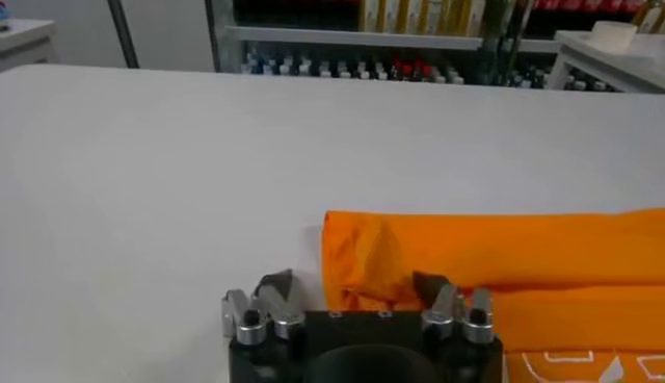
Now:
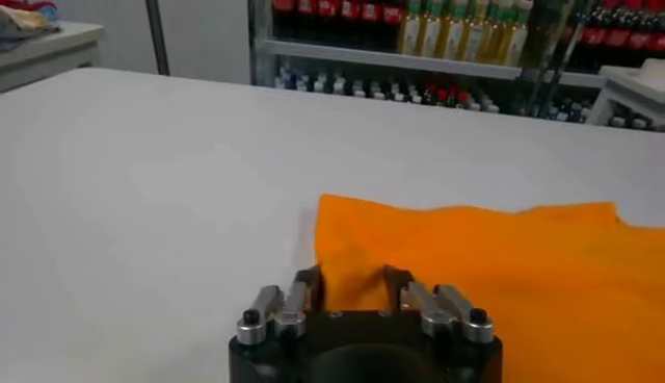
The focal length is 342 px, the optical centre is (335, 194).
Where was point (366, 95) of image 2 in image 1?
[332, 75]
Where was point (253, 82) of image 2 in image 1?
[217, 69]
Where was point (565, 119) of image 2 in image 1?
[529, 86]
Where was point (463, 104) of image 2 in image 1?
[429, 78]
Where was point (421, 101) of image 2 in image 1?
[387, 77]
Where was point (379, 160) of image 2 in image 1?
[307, 133]
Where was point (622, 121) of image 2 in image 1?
[584, 84]
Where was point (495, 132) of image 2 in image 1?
[424, 100]
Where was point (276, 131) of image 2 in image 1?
[213, 113]
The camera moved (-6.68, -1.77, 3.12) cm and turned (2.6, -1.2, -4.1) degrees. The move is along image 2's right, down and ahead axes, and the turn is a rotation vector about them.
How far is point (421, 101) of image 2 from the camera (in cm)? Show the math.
In image 1: (387, 77)
Lens distortion: small
Without the rotation = (387, 77) rotated by (-2.6, 1.2, 4.1) degrees = (401, 98)
Shift in x = 401 - 421 = -20 px
Pixels from centre = 401 - 335 = 66 px
Depth = (focal length * move right - pixels from centre * move ahead) / shift = (342 * (-6.68) - 66 * 3.12) / (-20) = (-2284.56 - 205.92) / (-20) = -2490.48 / (-20) = 124.5 cm
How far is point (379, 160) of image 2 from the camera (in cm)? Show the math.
In image 1: (307, 133)
Lens distortion: small
Without the rotation = (307, 133) rotated by (-2.6, 1.2, 4.1) degrees = (318, 147)
Shift in x = 318 - 379 = -61 px
Pixels from centre = 318 - 335 = -17 px
Depth = (focal length * move right - pixels from centre * move ahead) / shift = (342 * (-6.68) - (-17) * 3.12) / (-61) = (-2284.56 - (-53.04)) / (-61) = -2231.52 / (-61) = 36.6 cm
